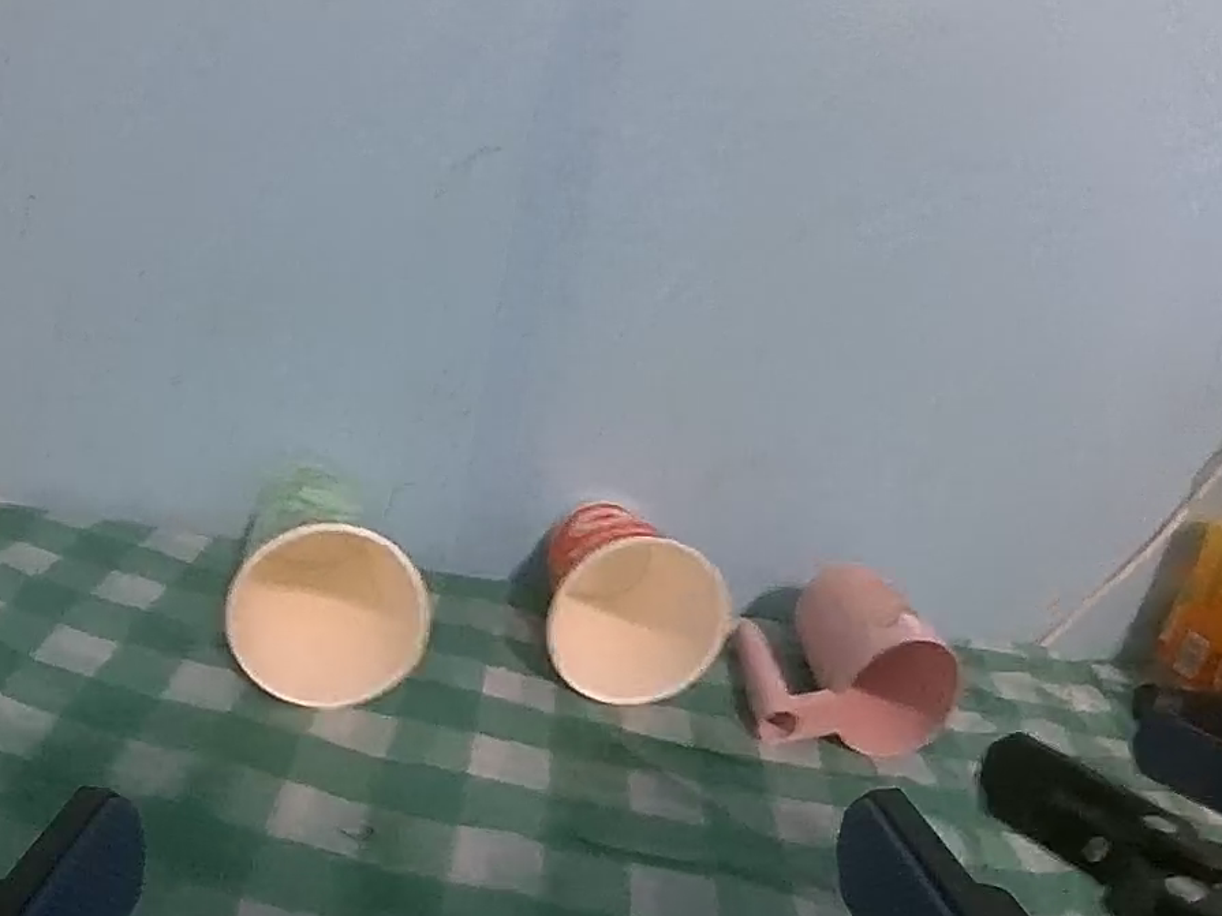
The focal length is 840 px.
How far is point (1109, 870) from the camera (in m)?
0.11
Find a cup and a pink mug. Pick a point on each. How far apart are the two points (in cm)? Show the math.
Cup: at (328, 609), depth ≈ 38.8 cm
Pink mug: at (889, 684), depth ≈ 43.2 cm
Offset in the image plane ≈ 30.5 cm
Depth offset = 43.2 − 38.8 = 4.4 cm
Straight-line distance = √(offset in the image plane² + depth offset²) = √(30.5² + 4.4²) = 30.8 cm
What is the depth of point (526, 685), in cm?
40.7
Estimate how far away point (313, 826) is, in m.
0.30
